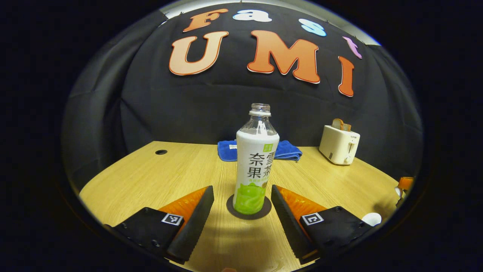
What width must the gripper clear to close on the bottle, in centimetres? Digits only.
5.1
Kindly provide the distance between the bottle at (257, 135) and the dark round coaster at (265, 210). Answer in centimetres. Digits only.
19.2
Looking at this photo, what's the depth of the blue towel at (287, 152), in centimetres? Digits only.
49.5
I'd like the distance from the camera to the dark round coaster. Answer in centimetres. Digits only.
21.3
